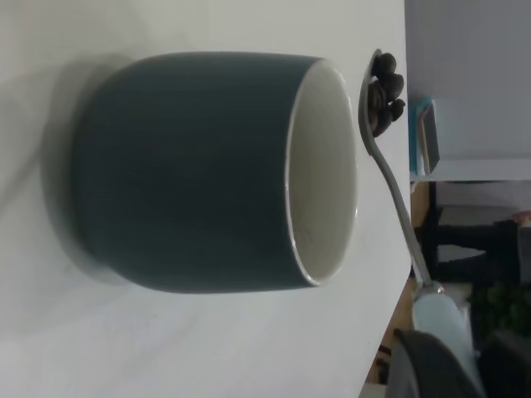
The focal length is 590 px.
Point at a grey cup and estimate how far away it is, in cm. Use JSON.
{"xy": [192, 171], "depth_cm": 19.4}
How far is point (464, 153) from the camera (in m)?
1.584
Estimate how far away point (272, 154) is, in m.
0.183
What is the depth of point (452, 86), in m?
1.491
